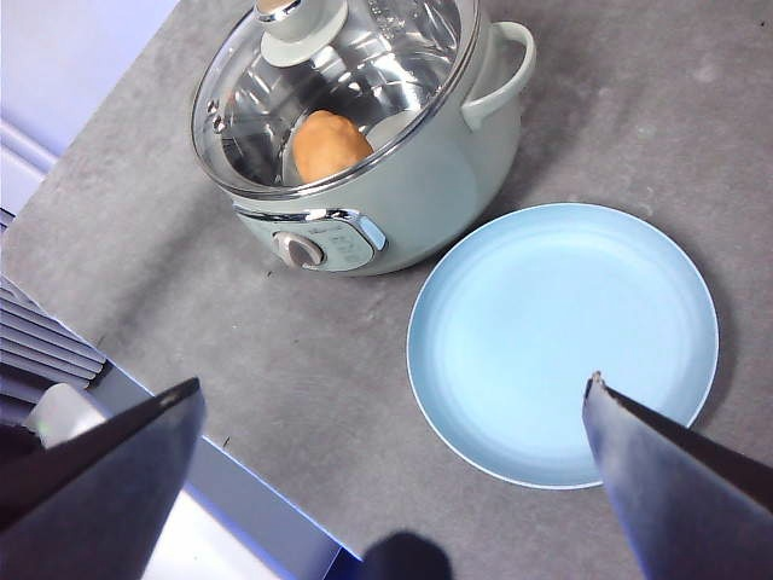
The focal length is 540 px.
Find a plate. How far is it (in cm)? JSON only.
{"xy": [563, 337], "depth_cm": 38.3}
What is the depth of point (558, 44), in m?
0.511
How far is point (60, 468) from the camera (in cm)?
8.6
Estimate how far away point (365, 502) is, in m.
0.395
